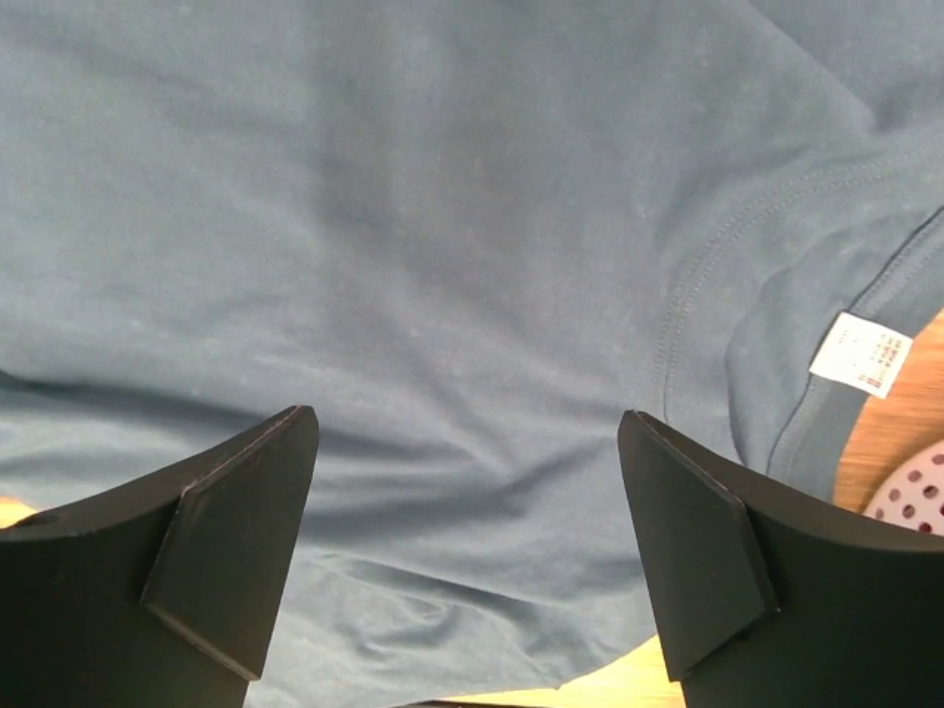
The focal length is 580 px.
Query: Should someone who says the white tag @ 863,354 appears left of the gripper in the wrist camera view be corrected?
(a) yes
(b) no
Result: a
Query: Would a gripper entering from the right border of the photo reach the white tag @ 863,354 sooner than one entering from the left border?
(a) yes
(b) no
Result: a
